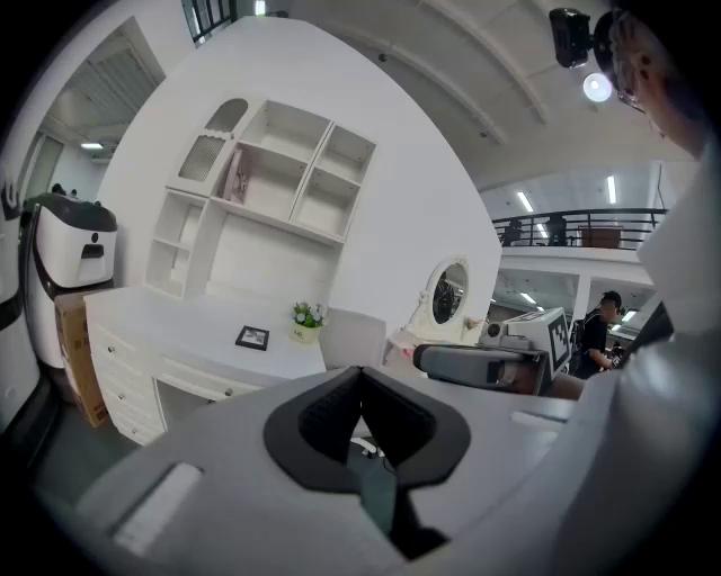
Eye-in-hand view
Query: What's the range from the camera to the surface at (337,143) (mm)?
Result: 906 mm
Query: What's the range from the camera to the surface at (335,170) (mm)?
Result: 1032 mm
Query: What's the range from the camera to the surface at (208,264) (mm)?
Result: 795 mm
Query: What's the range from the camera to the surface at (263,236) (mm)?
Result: 934 mm
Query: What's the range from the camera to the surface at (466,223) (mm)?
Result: 1566 mm
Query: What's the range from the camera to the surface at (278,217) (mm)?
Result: 732 mm
